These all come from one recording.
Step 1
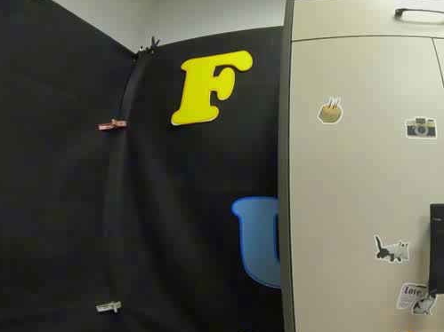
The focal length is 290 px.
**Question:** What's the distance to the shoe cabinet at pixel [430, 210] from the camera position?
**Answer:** The shoe cabinet at pixel [430, 210] sits about 28.9 cm away.

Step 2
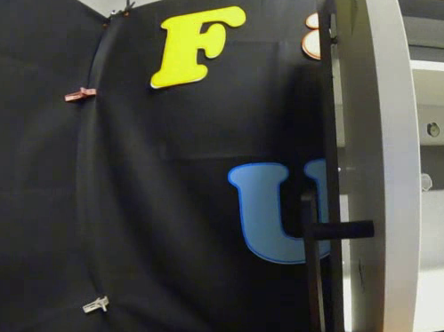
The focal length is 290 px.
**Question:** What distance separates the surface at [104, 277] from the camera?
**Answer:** It's roughly 46.7 cm from the lens.

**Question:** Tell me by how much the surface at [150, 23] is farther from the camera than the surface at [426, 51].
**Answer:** The surface at [150, 23] is farther by 24.0 cm.

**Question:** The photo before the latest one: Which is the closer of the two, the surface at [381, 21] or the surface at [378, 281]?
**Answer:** The surface at [378, 281], by the look of it.

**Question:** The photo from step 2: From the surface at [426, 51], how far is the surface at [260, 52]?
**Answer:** That's roughly 23.5 cm.

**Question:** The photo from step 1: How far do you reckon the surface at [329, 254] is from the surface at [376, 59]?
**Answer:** The distance is about 36.7 cm.

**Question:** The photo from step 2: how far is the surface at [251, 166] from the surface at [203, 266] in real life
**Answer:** Best guess: 17.9 cm.

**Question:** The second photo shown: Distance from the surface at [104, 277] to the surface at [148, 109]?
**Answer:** They're about 33.7 cm apart.

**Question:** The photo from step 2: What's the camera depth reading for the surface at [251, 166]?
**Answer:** Roughly 38.2 cm from the viewpoint.

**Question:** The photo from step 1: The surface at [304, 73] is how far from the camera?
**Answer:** I'd estimate 43.9 cm.

